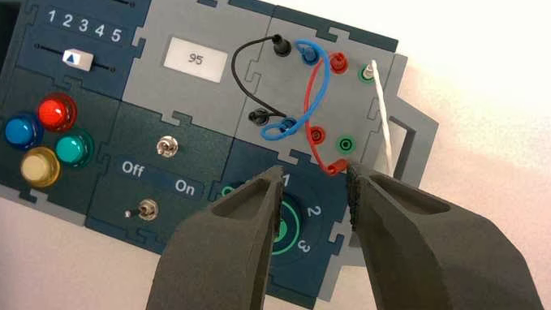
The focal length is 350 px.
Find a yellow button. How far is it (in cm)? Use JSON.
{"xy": [40, 168], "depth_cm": 28.1}
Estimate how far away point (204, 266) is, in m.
0.069
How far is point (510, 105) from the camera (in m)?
0.270
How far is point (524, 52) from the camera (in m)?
0.269
